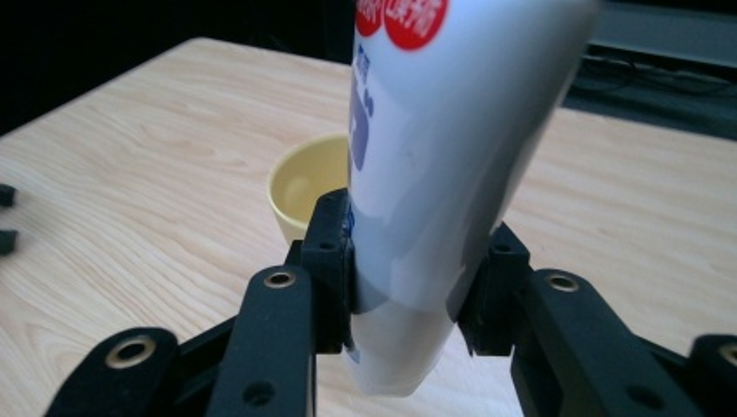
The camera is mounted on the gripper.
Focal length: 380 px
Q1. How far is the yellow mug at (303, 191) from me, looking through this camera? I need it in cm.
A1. The camera is 25.9 cm from the yellow mug at (303, 191).

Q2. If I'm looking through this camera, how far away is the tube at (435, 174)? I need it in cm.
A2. It's roughly 5.5 cm from the lens.

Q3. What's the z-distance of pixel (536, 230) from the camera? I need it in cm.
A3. Its depth is about 31.3 cm.

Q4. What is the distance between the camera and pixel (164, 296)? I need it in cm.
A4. 29.7 cm or so.

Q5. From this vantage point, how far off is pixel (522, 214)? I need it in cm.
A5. 32.7 cm.

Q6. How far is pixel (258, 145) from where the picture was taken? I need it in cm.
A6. About 42.9 cm.

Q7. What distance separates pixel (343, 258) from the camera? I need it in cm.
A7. 7.8 cm from the camera.

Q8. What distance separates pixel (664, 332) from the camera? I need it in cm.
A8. Looks like 24.6 cm.

